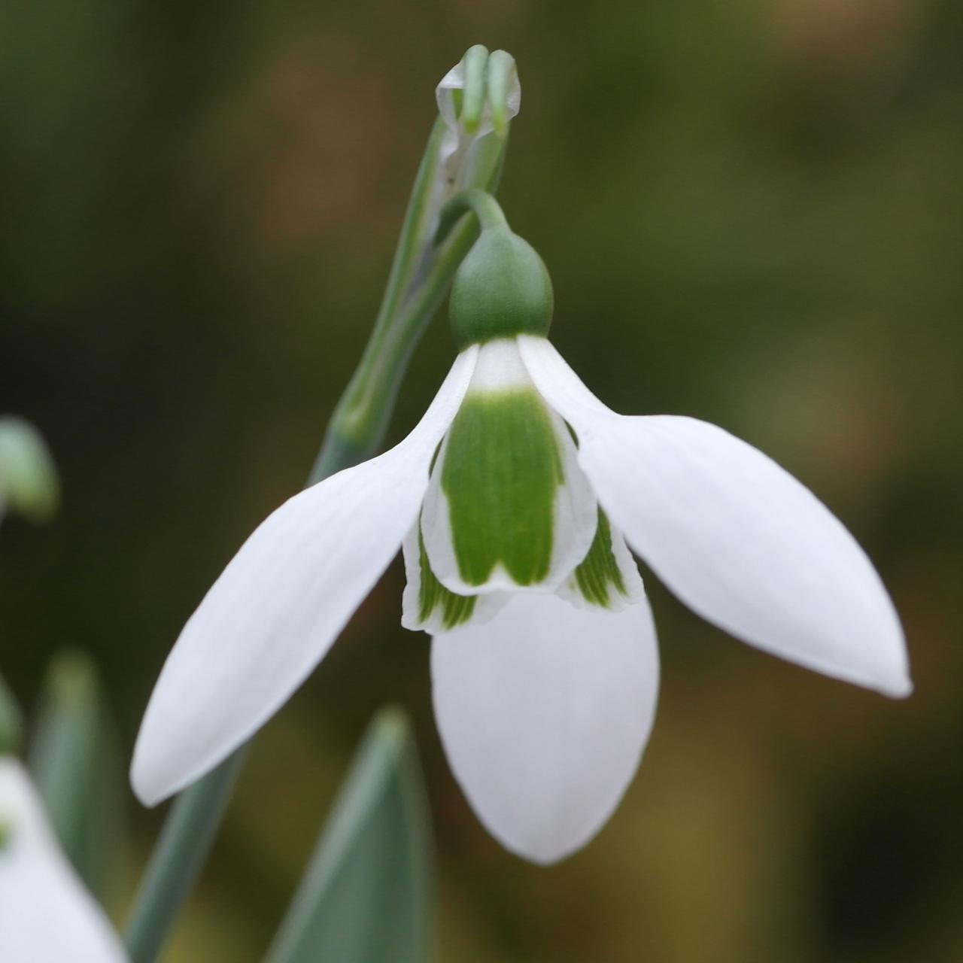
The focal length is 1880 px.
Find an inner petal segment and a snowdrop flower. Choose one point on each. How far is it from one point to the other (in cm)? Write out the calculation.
Inner petal segment: pixel (506, 487), depth ≈ 9.1 cm
Snowdrop flower: pixel (526, 573), depth ≈ 9.1 cm
Offset in the image plane ≈ 0.4 cm
Depth offset = 9.1 - 9.1 = 0.0 cm
Straight-line distance = √(offset in the image plane² + depth offset²) = √(0.4² + 0.0²) = 0.4 cm
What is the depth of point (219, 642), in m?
0.081
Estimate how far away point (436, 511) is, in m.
0.092
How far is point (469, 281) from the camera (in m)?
0.092
